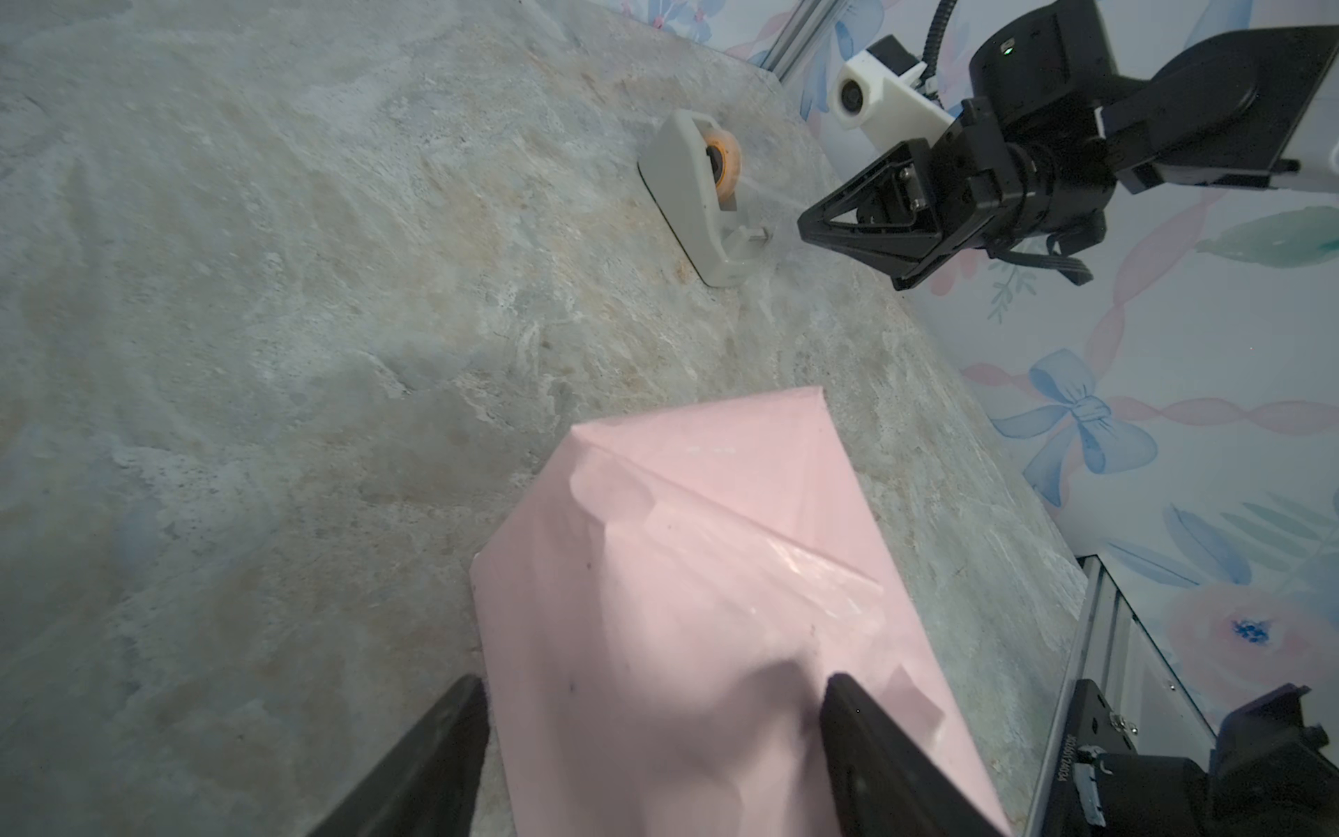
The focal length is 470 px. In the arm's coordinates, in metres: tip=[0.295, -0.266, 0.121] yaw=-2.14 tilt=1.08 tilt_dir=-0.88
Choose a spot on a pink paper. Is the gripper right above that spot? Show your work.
Pink paper: at (685, 577)
Going straight down, the gripper lands at: (654, 700)
Offset right in the picture ≈ -0.003 m
Offset up in the picture ≈ 0.018 m
Picture right, in the arm's axes = (cos(yaw), sin(yaw)) = (cos(-2.14), sin(-2.14)) = (-0.539, -0.842)
Picture up, in the arm's axes = (-sin(yaw), cos(yaw)) = (0.842, -0.539)
Move = offset right * picture right + offset up * picture up = -0.003 * (-0.539, -0.842) + 0.018 * (0.842, -0.539) = (0.017, -0.007) m
Target = tip + move = (0.295, -0.266) + (0.017, -0.007) = (0.312, -0.273) m
Distance to move = sqrt(0.017^2 + (-0.007)^2) = 0.018 m
Lined up (within 0.02 m)? 0.018 < 0.02, so yes
